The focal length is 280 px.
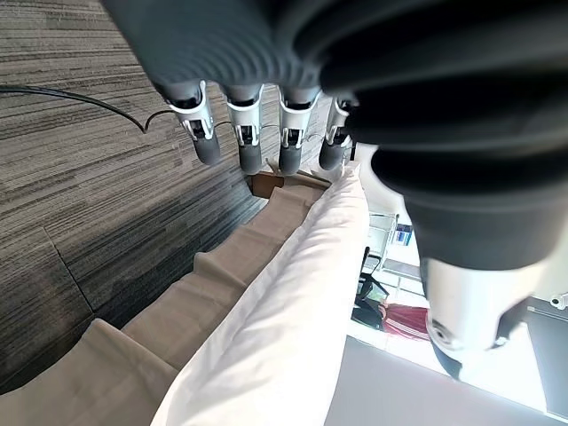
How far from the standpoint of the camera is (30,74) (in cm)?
53.8

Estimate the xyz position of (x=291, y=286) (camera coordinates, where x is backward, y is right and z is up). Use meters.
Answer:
(-0.632, 0.003, -0.130)

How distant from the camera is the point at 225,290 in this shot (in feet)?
2.10

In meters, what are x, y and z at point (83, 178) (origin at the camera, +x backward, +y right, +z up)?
(-0.669, -0.496, 0.121)

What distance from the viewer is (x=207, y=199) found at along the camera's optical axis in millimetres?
1041

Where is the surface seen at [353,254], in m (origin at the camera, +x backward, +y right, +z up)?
(-0.848, 0.195, -0.077)

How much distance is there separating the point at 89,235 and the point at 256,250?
42.3 cm

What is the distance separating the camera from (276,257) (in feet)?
2.34

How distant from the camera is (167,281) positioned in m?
0.97

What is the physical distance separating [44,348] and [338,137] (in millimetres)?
885

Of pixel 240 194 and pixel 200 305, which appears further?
pixel 240 194

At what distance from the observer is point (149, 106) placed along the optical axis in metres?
0.77

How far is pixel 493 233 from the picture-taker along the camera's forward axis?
85mm

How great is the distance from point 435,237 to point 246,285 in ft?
1.90

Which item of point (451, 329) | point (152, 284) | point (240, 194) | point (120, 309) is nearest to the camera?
point (451, 329)

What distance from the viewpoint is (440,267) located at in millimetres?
112

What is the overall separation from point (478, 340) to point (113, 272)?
88.0 centimetres

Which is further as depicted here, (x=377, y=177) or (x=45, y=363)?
(x=45, y=363)

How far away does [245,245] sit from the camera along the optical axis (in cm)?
78.1

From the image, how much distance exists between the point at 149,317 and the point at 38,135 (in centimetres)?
44.3

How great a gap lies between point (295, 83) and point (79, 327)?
916mm

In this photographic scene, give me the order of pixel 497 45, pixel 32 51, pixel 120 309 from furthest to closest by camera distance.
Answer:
pixel 120 309, pixel 32 51, pixel 497 45

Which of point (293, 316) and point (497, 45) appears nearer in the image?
point (497, 45)
